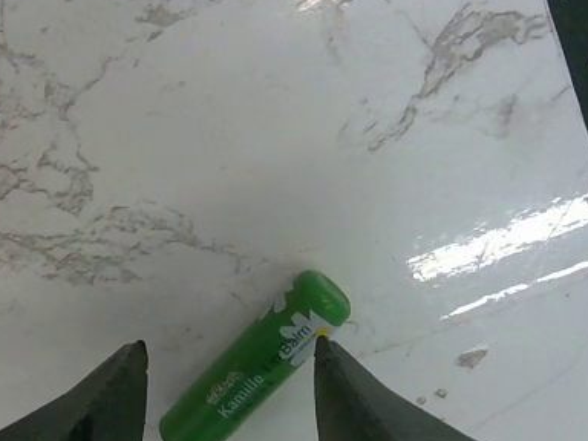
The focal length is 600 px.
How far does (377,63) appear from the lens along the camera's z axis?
16.6 cm

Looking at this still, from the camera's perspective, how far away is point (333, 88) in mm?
168

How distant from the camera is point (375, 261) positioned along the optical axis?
6.93 inches

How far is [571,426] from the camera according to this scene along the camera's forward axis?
182mm

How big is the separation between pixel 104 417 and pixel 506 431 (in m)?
0.135

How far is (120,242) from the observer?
0.589ft

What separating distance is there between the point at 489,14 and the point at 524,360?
9.6 cm

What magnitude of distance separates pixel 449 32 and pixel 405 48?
0.45 inches

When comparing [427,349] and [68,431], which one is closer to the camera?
[68,431]

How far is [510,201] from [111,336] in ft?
0.412

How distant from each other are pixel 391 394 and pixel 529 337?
0.088 meters

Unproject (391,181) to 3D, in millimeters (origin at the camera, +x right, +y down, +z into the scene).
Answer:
(27, -10, 172)

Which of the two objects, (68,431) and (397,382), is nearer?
(68,431)

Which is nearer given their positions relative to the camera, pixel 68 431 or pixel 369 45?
pixel 68 431

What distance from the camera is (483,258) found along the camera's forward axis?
0.174m

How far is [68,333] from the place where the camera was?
18.6cm

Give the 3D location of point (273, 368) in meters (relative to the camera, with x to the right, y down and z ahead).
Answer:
(-0.006, 0.041, 0.165)

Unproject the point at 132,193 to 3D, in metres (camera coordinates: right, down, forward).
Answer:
(-0.048, -0.008, 0.176)

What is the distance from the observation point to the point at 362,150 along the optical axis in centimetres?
17.0

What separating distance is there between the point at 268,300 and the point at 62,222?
68 millimetres

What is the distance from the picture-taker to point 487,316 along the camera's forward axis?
177 millimetres
